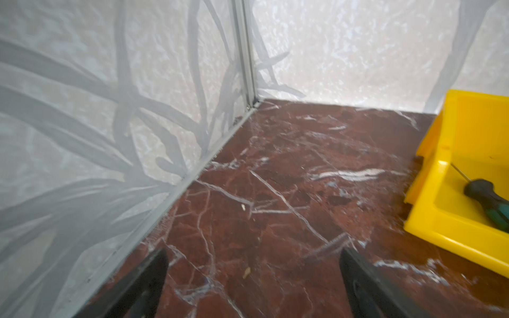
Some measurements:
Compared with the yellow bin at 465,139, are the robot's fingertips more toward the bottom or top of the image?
bottom
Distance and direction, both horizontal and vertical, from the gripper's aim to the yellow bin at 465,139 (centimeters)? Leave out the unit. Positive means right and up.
[+27.9, +0.4]
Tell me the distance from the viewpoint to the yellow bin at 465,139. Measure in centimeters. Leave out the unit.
23.2
